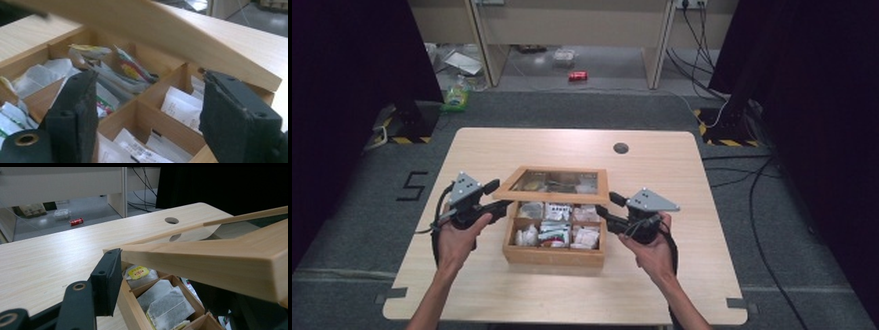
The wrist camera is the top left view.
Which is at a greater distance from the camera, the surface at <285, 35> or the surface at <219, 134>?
Probably the surface at <285, 35>.

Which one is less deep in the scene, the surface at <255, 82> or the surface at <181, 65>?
The surface at <255, 82>.

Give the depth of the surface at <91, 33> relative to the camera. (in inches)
Close to 13.3 inches.

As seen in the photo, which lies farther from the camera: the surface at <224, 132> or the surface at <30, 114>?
Looks like the surface at <30, 114>.

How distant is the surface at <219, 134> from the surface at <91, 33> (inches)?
Roughly 11.0 inches in a straight line.

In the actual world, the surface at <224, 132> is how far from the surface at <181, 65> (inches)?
7.1 inches

